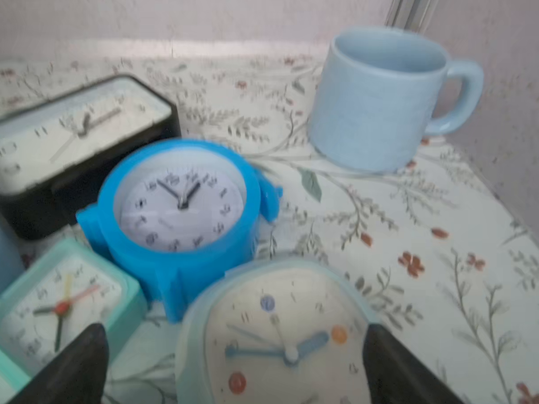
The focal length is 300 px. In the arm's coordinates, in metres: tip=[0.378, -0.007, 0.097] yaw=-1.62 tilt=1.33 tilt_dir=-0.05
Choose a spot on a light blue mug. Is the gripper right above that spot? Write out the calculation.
Light blue mug: pixel (363, 119)
Spot straight below the gripper: (237, 398)
Error right in the picture ≈ 0.098 m
Error up in the picture ≈ 0.167 m
Picture right, in the arm's axes = (cos(yaw), sin(yaw)) = (cos(-1.62), sin(-1.62)) = (-0.049, -0.999)
Picture up, in the arm's axes = (-sin(yaw), cos(yaw)) = (0.999, -0.049)
Move = error right × picture right + error up × picture up = 0.098 × (-0.049, -0.999) + 0.167 × (0.999, -0.049) = (0.162, -0.106) m
Target = tip + move = (0.378, -0.007) + (0.162, -0.106) = (0.540, -0.113) m
Distance to move = √(0.162² + (-0.106)²) = 0.194 m
Lined up (within 0.02 m)? 0.194 ≥ 0.02, so no
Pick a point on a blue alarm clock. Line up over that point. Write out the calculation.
Blue alarm clock: pixel (185, 197)
Spot straight below the gripper: (237, 398)
Error right in the picture ≈ -0.037 m
Error up in the picture ≈ 0.108 m
Picture right, in the arm's axes = (cos(yaw), sin(yaw)) = (cos(-1.62), sin(-1.62)) = (-0.049, -0.999)
Picture up, in the arm's axes = (-sin(yaw), cos(yaw)) = (0.999, -0.049)
Move = error right × picture right + error up × picture up = -0.037 × (-0.049, -0.999) + 0.108 × (0.999, -0.049) = (0.110, 0.032) m
Target = tip + move = (0.378, -0.007) + (0.110, 0.032) = (0.488, 0.025) m
Distance to move = √(0.110² + 0.032²) = 0.115 m
Lined up already (within 0.02 m)? 0.115 ≥ 0.02, so no
